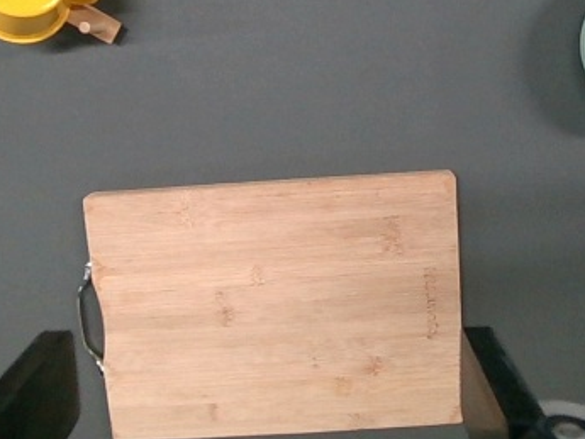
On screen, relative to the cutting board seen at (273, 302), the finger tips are lower.
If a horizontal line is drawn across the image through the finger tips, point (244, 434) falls below it.
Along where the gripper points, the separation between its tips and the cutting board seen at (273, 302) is 16.5 in.
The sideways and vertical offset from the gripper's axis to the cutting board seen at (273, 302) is 1.0 in left and 5.4 in down.
